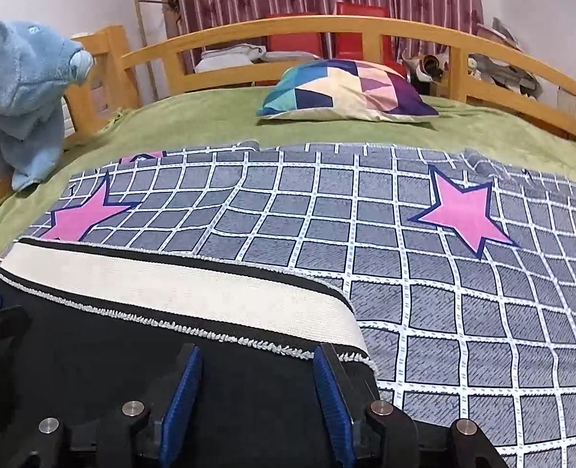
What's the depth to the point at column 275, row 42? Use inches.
65.3
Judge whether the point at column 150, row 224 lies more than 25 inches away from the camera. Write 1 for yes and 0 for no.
0
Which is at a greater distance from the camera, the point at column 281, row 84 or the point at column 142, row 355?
point at column 281, row 84
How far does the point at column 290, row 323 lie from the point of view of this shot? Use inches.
5.2
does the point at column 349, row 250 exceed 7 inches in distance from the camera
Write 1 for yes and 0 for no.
1
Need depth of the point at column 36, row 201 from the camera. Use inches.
16.6
